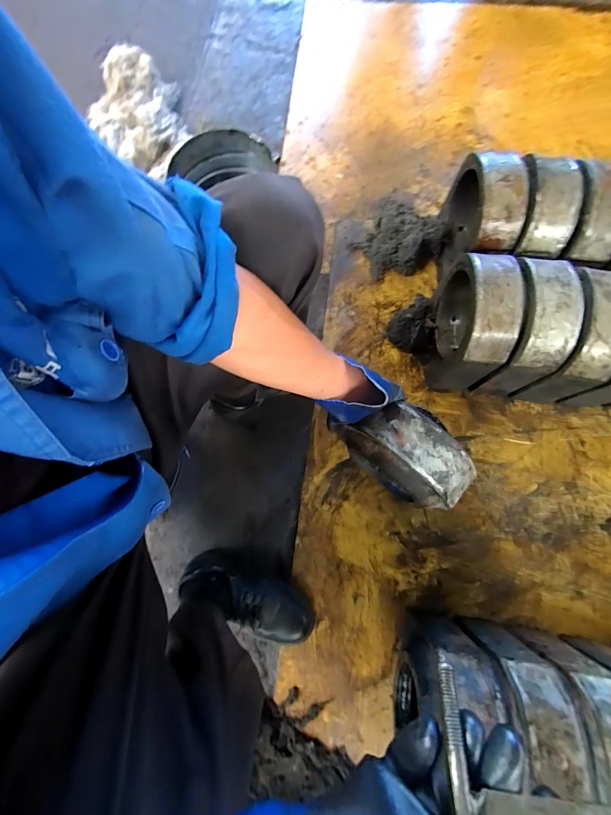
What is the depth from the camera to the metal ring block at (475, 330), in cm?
68.5
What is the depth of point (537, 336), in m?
0.631
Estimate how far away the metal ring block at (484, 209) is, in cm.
74.7
